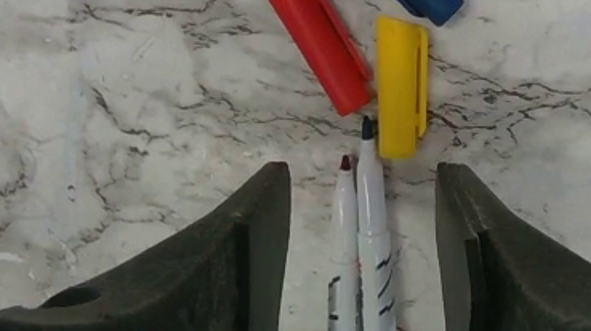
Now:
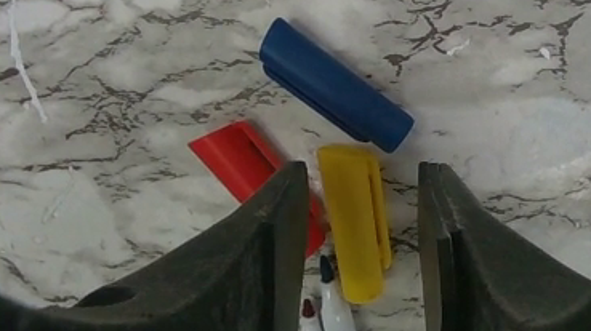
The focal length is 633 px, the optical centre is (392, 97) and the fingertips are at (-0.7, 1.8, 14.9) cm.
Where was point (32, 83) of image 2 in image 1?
out of view
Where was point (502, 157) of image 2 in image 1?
[536, 48]
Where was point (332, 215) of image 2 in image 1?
[379, 83]
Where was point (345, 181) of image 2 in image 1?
[395, 52]
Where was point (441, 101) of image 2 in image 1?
out of view
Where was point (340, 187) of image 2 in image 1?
[390, 58]
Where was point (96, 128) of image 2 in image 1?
out of view
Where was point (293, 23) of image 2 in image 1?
out of view
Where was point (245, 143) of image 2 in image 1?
[317, 6]
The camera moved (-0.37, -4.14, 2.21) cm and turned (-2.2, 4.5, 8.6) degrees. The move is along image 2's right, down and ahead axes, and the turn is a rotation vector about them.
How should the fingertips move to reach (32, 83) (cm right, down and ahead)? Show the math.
Match in image 1: out of view, so can't triangulate
Estimated depth ≈ 16.9 cm
Right of the camera = (x - centre x) * depth / focal length = (32 - 392) * 16.9 / 633 = -9.6 cm
Down from the camera = (y - centre y) * depth / focal length = (83 - 97) * 16.9 / 633 = -0.4 cm
Offset = (right, down, depth) - fingertips = (-9.6, -0.4, 16.9) - (-0.7, 1.8, 14.9) = (-8.9, -2.2, 2.0) cm
Would the fingertips close on that exact spot? no
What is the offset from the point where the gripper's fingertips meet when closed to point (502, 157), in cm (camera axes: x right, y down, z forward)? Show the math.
Match in image 1: (536, 48)
Lens distortion: small
Corrected for the turn = (536, 48) rotated by (2.2, -4.5, -8.6) degrees = (475, 7)
Parallax in y = 7 - 157 = -150 px
Pixels from centre = 7 - 97 = -90 px
Depth = (focal length * move down - pixels from centre * move ahead) / parallax = (633 * (-4.14) - (-90) * 2.21) / (-150) = (-2620.62 - (-198.9)) / (-150) = -2421.72 / (-150) = 16.1 cm
Right of the camera = (x - centre x) * depth / focal length = (502 - 392) * 16.1 / 633 = 2.8 cm
Down from the camera = (y - centre y) * depth / focal length = (157 - 97) * 16.1 / 633 = 1.5 cm
Offset = (right, down, depth) - fingertips = (2.8, 1.5, 16.1) - (-0.7, 1.8, 14.9) = (3.5, -0.3, 1.2) cm
Would the fingertips close on that exact spot? maybe
